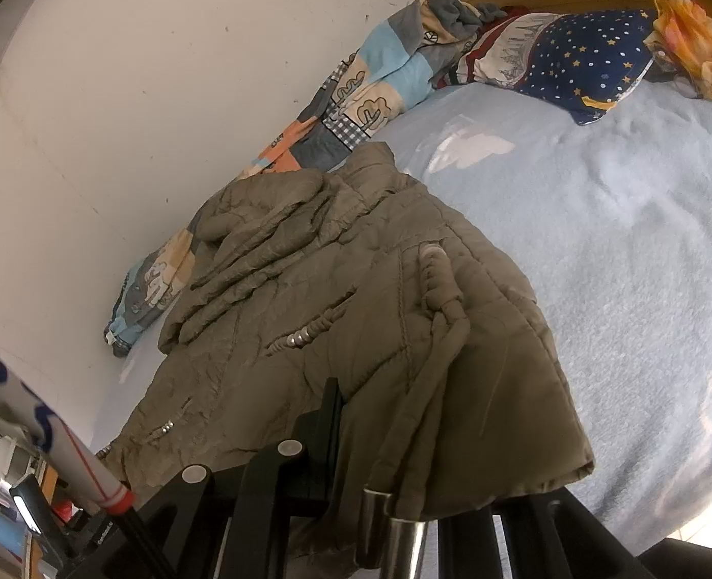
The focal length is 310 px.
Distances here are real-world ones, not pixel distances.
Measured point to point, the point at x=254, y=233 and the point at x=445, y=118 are 459 mm apart.
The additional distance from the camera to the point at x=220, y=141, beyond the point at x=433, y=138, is 624 mm.
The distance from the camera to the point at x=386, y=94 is 673 mm.
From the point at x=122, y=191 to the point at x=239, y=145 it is 611 mm.
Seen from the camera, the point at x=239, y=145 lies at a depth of 1132 mm.
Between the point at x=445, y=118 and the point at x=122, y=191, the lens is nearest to the point at x=445, y=118.
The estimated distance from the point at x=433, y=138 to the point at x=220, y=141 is 993 mm.
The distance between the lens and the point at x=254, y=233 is 391 mm.
